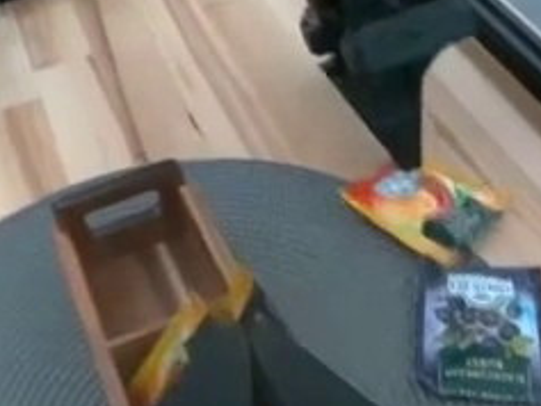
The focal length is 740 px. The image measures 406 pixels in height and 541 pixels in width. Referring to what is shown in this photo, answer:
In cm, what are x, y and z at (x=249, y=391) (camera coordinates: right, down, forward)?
(-0.2, 2.1, 8.2)

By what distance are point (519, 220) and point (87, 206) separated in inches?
9.36

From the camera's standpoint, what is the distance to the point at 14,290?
16.12 inches

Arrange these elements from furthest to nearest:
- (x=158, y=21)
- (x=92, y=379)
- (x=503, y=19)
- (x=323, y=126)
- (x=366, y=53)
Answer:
(x=158, y=21), (x=503, y=19), (x=323, y=126), (x=92, y=379), (x=366, y=53)

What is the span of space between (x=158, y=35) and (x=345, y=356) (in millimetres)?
299

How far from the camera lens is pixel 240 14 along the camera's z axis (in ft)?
1.858

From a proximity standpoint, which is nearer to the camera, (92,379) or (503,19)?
(92,379)

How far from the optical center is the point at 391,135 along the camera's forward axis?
428 mm

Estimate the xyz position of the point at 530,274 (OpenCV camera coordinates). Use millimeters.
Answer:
(130, 37, 394)

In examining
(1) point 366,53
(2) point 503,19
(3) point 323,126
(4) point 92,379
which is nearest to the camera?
(1) point 366,53

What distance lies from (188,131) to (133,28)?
125 millimetres

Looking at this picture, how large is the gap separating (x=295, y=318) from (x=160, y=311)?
0.072 meters

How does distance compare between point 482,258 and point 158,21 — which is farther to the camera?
point 158,21

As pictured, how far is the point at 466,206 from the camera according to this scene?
17.01 inches

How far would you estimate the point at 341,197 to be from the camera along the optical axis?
1.458 ft

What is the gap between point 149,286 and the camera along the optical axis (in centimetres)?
40.1

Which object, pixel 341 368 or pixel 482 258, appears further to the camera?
pixel 482 258

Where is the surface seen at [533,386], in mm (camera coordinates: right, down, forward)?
(121, 87, 361)

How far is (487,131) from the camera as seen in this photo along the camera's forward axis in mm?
476

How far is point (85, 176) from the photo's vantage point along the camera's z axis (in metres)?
0.468

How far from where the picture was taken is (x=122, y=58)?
54.3 centimetres

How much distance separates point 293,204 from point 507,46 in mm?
186

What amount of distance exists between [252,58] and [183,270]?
0.194 metres
